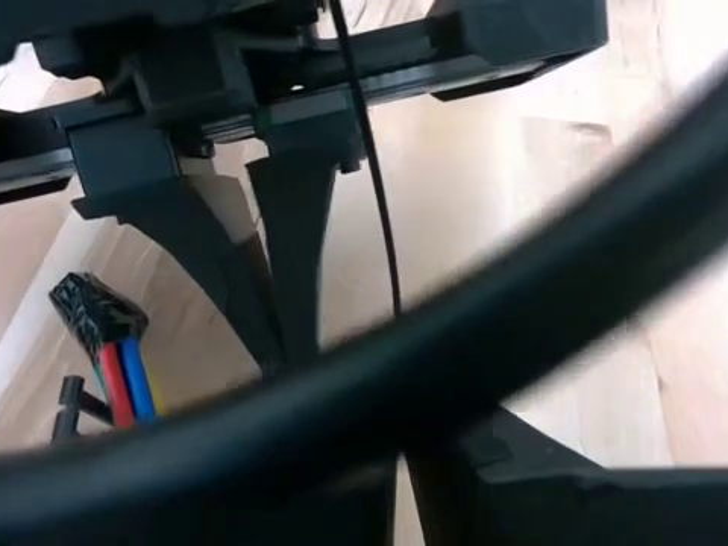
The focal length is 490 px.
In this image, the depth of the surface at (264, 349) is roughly 13 cm.
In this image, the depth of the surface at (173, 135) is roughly 11 cm.
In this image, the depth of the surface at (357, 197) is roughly 20 cm.
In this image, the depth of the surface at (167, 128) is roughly 11 cm.
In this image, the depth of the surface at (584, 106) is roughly 22 cm.
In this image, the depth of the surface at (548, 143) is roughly 21 cm.
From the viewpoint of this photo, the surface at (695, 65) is 24 cm away.
